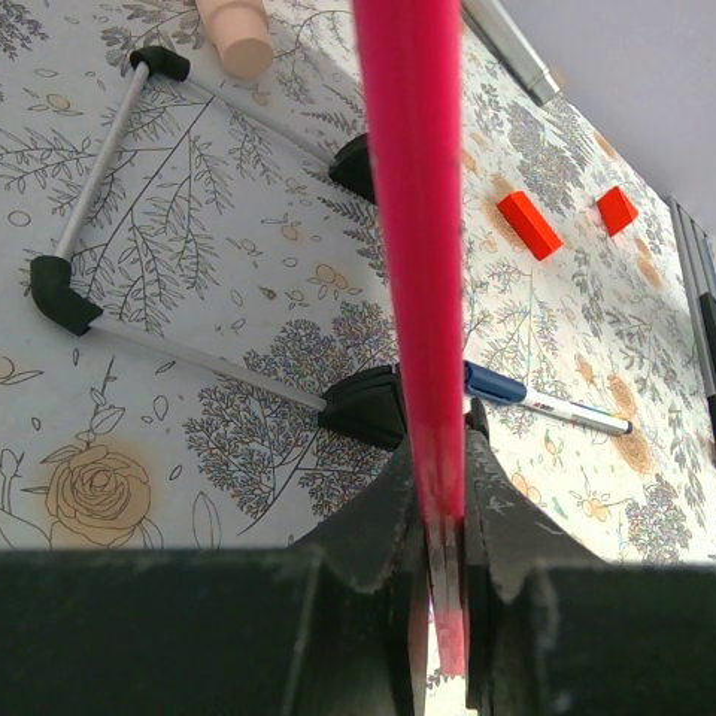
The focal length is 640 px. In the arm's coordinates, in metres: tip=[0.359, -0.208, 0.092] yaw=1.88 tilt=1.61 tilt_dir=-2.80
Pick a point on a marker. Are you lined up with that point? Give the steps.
Marker: at (491, 387)
Where the gripper would land if it went straight down: (271, 570)
Gap right in the picture ≈ 0.088 m
Gap up in the picture ≈ 0.117 m
Picture right, in the arm's axes = (cos(yaw), sin(yaw)) = (cos(1.88), sin(1.88)) = (-0.304, 0.953)
Picture up, in the arm's axes = (-sin(yaw), cos(yaw)) = (-0.953, -0.304)
Move = gap right × picture right + gap up × picture up = 0.088 × (-0.304, 0.953) + 0.117 × (-0.953, -0.304) = (-0.138, 0.048) m
Goal = tip + move = (0.359, -0.208) + (-0.138, 0.048) = (0.221, -0.160) m
Distance to move = √((-0.138)² + 0.048²) = 0.146 m
Lined up (within 0.02 m)? 0.146 ≥ 0.02, so no
